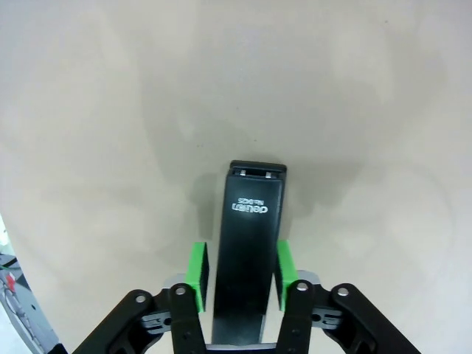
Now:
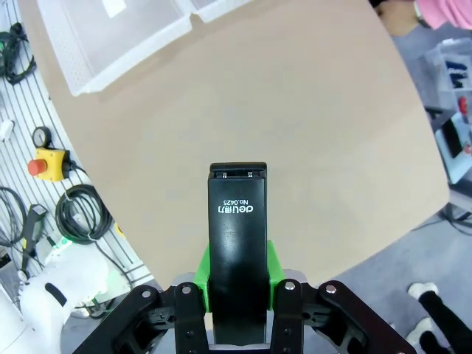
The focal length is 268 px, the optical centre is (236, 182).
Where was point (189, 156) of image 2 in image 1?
[98, 80]
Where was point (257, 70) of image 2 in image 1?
out of view
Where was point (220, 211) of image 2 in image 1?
moved
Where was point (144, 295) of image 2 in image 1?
on the gripper
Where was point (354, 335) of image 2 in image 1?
on the gripper
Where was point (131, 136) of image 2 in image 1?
[33, 20]
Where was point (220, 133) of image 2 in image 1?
[180, 45]
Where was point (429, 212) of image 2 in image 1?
out of view
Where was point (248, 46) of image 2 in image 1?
out of view
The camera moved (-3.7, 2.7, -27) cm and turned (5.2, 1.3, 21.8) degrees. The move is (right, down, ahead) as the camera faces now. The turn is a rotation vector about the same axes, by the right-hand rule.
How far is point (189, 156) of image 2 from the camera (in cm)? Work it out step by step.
In image 1: (98, 80)
Lens distortion: too large to triangulate
Depth ≈ 42.6 cm
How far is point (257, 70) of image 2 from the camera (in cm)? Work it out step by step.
In image 1: out of view, so can't triangulate
Depth ≈ 39.3 cm
